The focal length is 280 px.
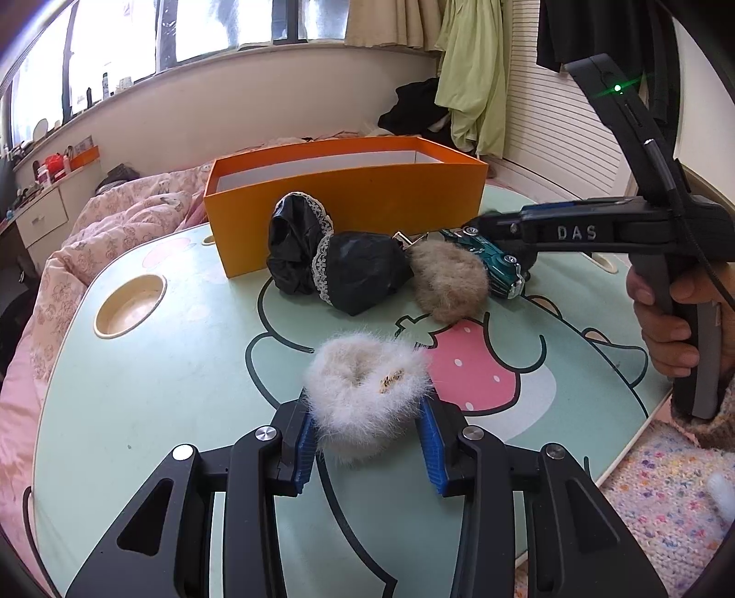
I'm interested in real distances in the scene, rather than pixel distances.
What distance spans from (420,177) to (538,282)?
0.410ft

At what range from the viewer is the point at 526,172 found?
0.89 m

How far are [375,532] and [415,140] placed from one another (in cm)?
36.7

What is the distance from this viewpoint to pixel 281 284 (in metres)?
0.17

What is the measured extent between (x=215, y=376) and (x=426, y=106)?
1.36 metres

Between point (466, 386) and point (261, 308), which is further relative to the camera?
point (261, 308)

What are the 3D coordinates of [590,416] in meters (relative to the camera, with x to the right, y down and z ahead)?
(0.122, 0.059, 0.108)

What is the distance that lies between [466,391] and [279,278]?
0.403ft

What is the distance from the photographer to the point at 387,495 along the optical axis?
91 millimetres

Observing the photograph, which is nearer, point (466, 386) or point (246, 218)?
point (466, 386)

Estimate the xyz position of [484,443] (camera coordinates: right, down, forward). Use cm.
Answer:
(3.4, 3.9, 6.9)

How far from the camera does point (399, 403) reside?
95 mm

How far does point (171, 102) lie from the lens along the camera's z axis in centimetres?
81.4

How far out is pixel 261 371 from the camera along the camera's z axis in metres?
0.13

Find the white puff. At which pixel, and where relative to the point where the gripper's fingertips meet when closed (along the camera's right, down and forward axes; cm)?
[365,389], offset (0.0, -0.6, -3.2)

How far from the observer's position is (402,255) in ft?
0.51

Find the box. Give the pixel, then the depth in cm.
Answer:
(349, 203), 19.4 cm

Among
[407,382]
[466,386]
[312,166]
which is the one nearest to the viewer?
[407,382]

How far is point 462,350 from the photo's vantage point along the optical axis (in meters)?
0.15
